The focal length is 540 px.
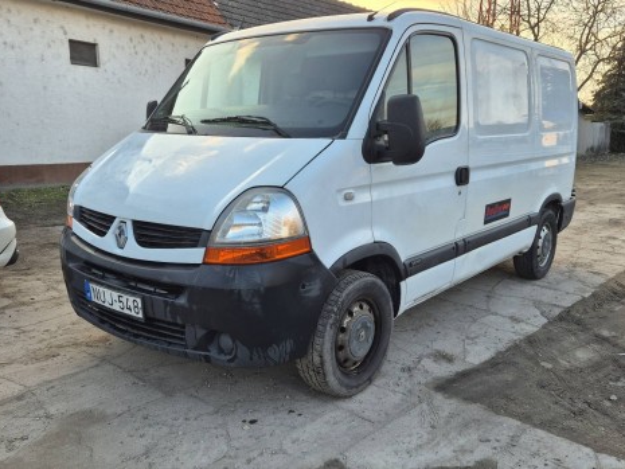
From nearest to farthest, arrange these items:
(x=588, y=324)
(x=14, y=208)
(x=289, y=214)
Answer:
(x=289, y=214) < (x=588, y=324) < (x=14, y=208)

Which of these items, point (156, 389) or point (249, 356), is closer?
point (249, 356)

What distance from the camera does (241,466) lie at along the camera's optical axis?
255 cm

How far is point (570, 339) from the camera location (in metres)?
4.04

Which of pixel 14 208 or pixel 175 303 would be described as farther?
pixel 14 208

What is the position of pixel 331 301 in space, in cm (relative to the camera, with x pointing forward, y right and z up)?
(282, 10, -35)

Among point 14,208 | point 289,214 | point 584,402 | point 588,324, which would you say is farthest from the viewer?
point 14,208

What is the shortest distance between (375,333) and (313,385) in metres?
0.51

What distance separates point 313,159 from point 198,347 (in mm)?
1109

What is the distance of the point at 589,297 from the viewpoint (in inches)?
196

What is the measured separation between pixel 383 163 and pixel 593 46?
25172mm

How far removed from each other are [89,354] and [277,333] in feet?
5.72

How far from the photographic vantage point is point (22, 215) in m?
8.36

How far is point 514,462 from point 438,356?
1178mm

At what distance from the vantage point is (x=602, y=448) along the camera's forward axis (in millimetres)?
2652

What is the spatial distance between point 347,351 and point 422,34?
2016 mm

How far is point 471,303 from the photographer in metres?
4.79

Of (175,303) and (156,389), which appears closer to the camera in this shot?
(175,303)

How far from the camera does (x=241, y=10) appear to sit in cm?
1344

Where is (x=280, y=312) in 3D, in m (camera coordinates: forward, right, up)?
(2.62, -0.15, -0.38)

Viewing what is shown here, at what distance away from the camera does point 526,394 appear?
10.5 feet

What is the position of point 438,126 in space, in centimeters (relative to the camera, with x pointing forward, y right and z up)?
(349, 82, 70)

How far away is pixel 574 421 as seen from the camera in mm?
2906
